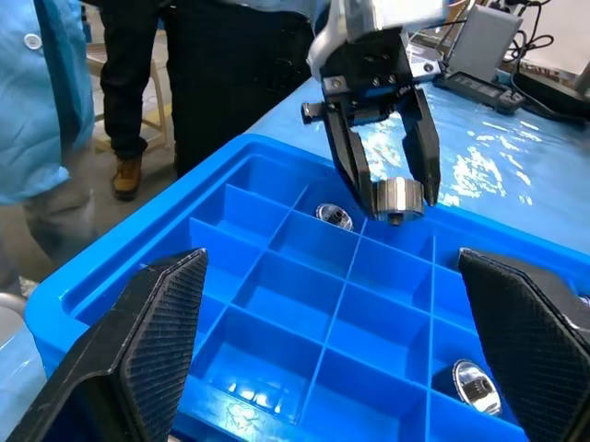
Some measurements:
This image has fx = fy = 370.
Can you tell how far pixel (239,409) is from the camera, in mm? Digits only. 130
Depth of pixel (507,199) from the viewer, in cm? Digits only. 45.3
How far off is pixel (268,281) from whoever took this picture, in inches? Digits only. 9.2
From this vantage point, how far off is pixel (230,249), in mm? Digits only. 233
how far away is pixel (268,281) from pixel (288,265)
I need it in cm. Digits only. 1.8
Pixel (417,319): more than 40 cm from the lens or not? No
